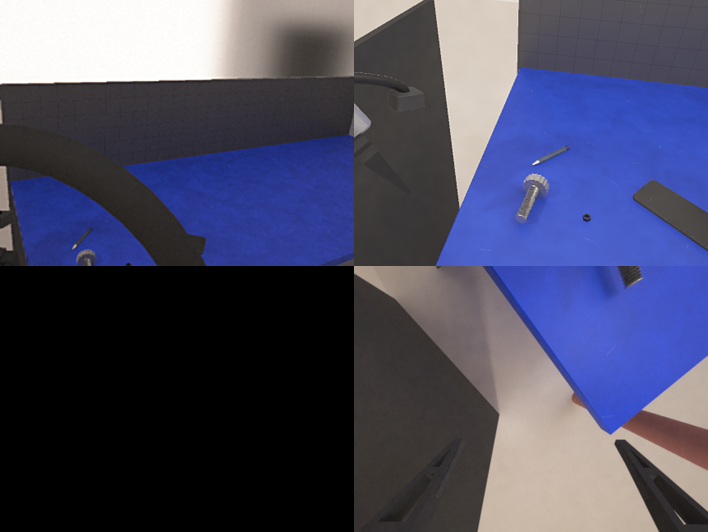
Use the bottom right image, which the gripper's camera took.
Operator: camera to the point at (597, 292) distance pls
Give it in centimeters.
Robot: 20.1 cm.
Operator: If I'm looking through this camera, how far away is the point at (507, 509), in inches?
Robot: 45.5 in.
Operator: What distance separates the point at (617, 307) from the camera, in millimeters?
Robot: 208 mm.
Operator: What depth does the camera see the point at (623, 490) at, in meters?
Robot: 1.276 m.
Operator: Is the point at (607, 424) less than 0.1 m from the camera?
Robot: No.
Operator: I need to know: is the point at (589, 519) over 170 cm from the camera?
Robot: No.
